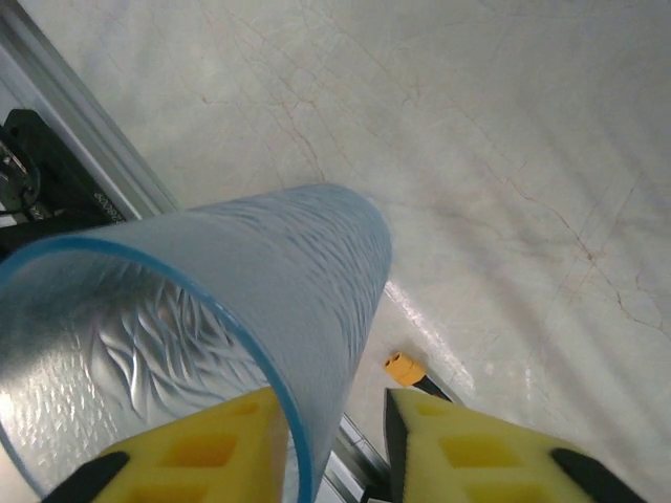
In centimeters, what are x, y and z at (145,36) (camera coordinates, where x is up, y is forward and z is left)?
(11.4, 21.5, 9.8)

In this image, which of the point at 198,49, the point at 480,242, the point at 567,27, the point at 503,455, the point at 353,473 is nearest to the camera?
the point at 503,455

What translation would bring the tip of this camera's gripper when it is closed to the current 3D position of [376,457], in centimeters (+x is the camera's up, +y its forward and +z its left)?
(-8.3, 14.4, -2.5)

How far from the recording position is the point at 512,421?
0.202 meters

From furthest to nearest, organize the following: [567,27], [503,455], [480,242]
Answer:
1. [480,242]
2. [567,27]
3. [503,455]

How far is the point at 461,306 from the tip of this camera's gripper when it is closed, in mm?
119

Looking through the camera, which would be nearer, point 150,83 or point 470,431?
point 470,431

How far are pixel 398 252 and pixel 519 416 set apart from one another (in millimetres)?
100

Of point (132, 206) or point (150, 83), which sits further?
point (132, 206)

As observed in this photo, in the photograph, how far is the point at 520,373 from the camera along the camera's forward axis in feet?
0.637

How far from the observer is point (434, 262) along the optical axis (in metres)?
0.194

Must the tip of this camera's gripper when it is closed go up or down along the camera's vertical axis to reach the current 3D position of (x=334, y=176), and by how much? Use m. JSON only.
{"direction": "up", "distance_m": 0.072}

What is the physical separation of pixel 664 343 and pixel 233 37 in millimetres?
235

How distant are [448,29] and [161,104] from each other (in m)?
0.151

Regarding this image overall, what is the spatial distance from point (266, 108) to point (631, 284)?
0.180m

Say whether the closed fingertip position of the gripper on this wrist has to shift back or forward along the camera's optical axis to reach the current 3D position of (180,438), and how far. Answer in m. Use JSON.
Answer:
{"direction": "back", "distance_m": 0.024}

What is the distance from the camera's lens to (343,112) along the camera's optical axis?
19.0cm

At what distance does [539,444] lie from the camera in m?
0.064

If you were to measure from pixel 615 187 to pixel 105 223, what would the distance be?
0.264 meters

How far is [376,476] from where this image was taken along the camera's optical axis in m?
0.238

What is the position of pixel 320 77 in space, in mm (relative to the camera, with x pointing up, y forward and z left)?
(81, 189, 5)

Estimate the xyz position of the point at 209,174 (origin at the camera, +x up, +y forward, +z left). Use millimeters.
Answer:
(43, 224, 66)

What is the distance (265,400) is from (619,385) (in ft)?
0.569

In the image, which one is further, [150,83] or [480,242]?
[150,83]

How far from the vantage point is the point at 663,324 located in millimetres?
167

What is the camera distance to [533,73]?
16.0 centimetres

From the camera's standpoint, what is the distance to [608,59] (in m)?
0.150
